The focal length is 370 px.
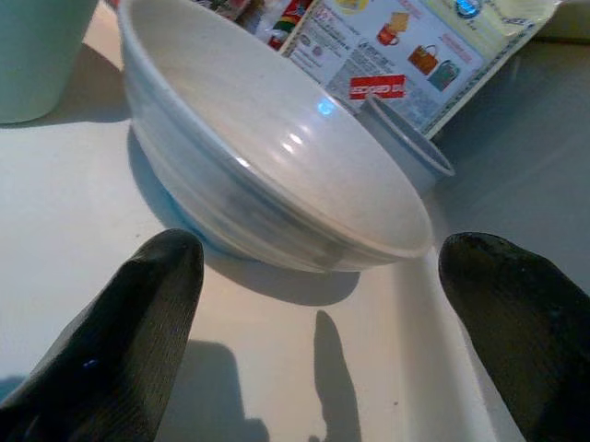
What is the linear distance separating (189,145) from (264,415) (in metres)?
0.09

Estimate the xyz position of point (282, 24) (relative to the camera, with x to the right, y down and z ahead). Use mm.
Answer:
(-10, -182, 355)

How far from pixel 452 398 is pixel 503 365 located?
4.19 inches

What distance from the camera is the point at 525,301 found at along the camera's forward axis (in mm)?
70

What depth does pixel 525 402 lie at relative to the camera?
0.07 m

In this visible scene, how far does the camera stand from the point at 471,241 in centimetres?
8.9

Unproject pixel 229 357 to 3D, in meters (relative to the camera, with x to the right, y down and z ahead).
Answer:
(-0.023, 0.051, 0.134)

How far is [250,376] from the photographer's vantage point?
0.14m

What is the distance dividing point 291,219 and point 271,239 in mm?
14

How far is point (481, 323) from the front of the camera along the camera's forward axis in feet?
0.28

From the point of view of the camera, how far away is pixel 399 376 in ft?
0.62

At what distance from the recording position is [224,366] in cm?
13.1

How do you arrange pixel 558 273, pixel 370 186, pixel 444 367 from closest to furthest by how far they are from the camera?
pixel 558 273
pixel 444 367
pixel 370 186

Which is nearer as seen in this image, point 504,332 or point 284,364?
point 504,332

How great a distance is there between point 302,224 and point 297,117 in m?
0.15

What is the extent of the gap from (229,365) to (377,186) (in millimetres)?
130

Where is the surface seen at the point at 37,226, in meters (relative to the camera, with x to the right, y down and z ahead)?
(-0.084, 0.003, 0.122)

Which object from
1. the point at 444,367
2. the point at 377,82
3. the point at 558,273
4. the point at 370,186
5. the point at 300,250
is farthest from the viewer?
the point at 377,82

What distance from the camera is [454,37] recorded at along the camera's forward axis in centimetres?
27.4

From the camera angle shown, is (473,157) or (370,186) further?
(473,157)

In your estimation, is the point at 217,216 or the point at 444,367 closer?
the point at 217,216

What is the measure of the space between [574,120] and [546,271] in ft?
0.73

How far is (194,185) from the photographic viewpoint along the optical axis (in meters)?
0.11
